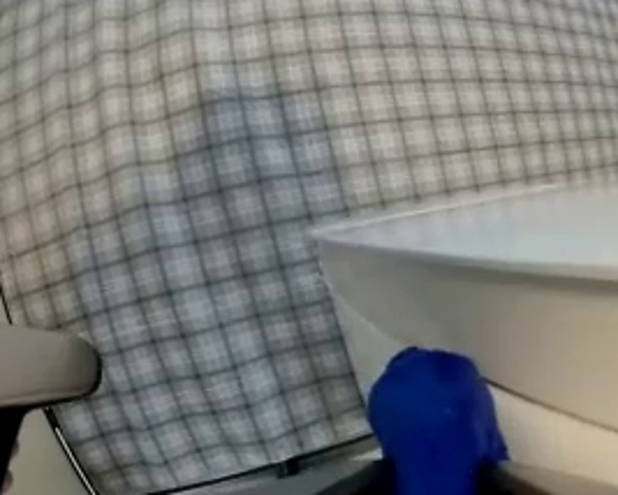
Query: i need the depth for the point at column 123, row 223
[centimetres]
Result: I'd estimate 67.5 cm.
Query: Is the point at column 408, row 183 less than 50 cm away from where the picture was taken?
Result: no
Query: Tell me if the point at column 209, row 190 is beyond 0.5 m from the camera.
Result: yes
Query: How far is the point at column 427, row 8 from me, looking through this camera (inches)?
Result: Close to 26.8 in.
